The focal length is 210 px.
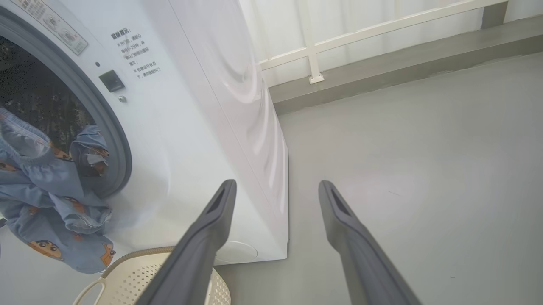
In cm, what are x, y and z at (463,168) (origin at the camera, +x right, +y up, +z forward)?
(51.3, 0.1, 53.6)

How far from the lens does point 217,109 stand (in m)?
0.29

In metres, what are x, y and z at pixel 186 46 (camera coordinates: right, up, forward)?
(-0.097, 0.142, 0.239)

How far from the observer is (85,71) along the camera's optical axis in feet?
0.80

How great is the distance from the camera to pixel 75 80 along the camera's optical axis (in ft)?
0.81

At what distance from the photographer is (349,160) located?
0.70 meters

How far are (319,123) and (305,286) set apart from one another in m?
0.69

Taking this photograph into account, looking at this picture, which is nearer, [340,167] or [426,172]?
[426,172]

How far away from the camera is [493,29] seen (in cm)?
94.4

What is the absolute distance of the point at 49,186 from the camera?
11.60 inches

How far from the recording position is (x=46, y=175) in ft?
0.94

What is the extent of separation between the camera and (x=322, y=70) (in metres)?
1.18

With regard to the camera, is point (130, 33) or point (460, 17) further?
point (460, 17)

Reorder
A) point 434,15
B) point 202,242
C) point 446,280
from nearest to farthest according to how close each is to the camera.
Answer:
1. point 202,242
2. point 446,280
3. point 434,15

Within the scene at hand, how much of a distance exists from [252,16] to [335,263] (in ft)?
3.65

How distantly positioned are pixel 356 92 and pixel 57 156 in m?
1.08

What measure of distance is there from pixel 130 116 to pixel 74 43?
0.309ft

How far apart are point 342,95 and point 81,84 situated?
3.319ft

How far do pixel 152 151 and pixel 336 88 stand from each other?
93.6 cm

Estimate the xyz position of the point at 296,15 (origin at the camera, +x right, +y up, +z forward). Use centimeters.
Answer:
(12.5, 73.2, 97.5)

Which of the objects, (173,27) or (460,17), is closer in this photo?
(173,27)

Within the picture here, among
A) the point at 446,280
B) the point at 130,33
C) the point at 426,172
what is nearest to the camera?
the point at 130,33

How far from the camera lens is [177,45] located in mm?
224
